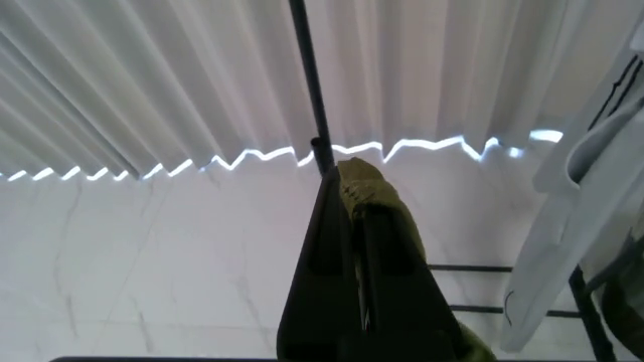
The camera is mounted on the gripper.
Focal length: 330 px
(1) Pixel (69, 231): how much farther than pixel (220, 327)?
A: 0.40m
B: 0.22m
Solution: A: 0.40m
